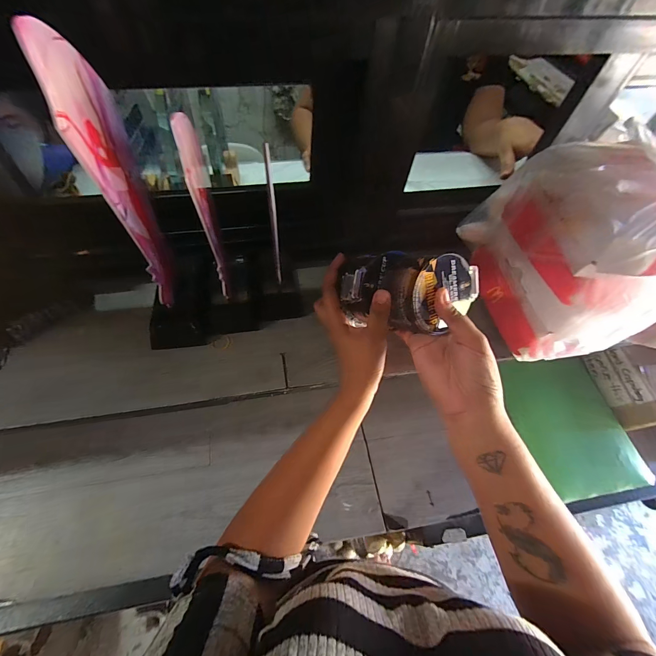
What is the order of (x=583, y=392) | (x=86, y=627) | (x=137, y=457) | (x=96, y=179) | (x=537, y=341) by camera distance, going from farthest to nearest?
(x=86, y=627) → (x=583, y=392) → (x=137, y=457) → (x=537, y=341) → (x=96, y=179)

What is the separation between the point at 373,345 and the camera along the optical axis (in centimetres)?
32.3

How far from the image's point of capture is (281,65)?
1.077ft

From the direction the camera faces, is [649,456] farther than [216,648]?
Yes

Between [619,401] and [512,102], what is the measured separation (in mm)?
1082

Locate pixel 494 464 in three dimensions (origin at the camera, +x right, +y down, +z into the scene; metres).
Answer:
(0.143, 0.119, 0.288)

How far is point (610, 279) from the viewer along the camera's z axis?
32.1 cm

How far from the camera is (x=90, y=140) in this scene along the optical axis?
0.742 ft

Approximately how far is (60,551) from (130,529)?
0.108m

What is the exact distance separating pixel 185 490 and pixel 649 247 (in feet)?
2.369

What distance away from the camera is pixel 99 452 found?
1.949ft

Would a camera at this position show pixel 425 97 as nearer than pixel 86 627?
Yes

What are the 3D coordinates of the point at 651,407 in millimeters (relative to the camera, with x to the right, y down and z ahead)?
(593, 146, 622)

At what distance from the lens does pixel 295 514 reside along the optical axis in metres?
0.317

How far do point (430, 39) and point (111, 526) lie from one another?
32.33 inches

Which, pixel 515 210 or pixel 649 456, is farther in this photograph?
pixel 649 456

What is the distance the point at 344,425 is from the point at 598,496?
576 mm

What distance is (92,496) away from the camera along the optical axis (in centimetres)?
56.1

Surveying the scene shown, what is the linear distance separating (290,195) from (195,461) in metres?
0.519

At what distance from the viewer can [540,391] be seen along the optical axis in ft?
2.190

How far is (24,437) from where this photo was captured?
0.550m

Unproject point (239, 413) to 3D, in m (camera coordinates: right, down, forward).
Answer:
(-0.185, 0.175, 0.643)

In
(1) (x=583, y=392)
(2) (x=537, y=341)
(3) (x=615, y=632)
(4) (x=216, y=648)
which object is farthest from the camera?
(1) (x=583, y=392)
